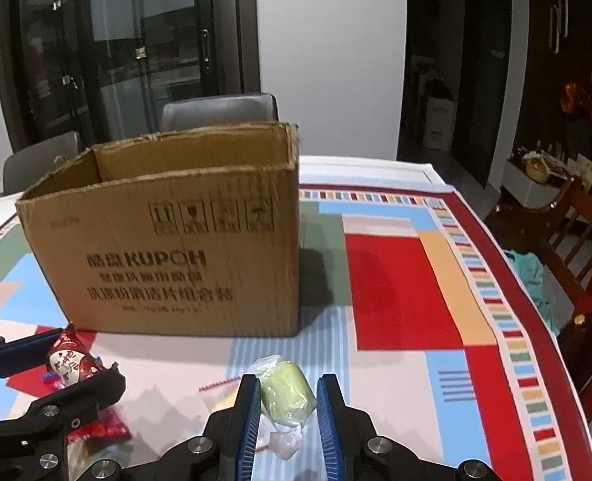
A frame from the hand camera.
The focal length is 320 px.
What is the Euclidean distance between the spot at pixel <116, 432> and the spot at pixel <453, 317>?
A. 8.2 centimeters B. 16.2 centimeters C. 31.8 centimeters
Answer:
C.
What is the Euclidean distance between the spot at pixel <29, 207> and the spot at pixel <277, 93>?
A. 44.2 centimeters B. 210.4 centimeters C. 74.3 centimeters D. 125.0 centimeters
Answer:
D.
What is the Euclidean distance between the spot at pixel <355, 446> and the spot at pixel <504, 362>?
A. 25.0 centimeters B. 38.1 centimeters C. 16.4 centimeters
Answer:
A.
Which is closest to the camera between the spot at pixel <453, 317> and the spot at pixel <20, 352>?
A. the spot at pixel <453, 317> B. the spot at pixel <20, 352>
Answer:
B.
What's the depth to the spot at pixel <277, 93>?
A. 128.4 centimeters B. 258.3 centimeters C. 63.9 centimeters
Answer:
A.
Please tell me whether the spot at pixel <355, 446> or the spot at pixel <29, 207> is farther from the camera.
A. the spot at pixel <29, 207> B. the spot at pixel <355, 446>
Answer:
A.
